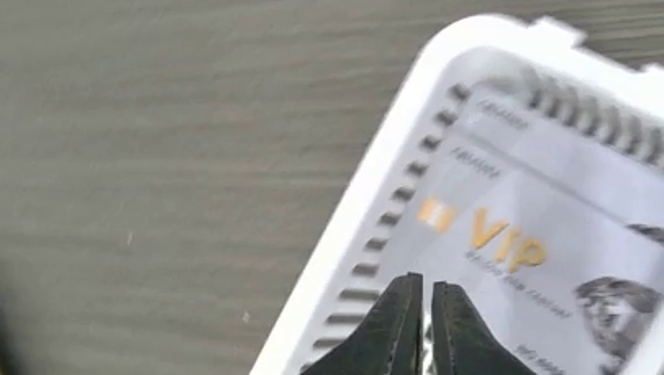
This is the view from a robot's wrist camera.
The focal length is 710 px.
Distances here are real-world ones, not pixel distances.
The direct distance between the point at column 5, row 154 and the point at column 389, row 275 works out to 8.5 inches.
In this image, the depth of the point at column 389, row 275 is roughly 9.6 inches.
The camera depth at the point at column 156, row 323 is 12.1 inches.
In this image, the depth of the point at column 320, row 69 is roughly 11.2 inches.
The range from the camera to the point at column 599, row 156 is 8.3 inches.
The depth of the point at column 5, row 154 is 14.3 inches.
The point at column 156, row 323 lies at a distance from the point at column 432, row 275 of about 5.2 inches.
